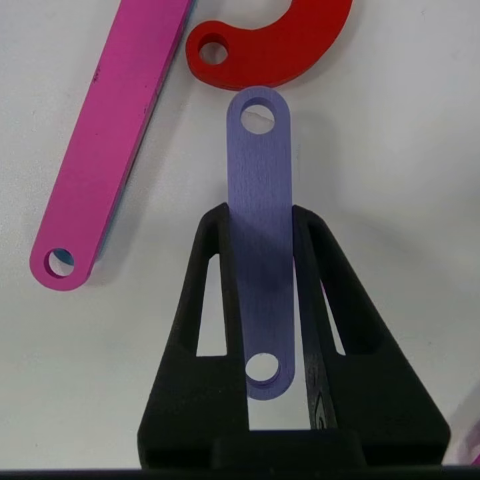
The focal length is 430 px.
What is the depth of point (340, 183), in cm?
15.0
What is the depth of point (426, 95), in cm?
14.8
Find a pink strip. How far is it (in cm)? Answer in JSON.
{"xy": [107, 146], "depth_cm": 13.7}
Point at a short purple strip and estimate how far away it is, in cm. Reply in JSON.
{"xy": [258, 160], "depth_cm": 12.0}
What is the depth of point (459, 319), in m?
0.15
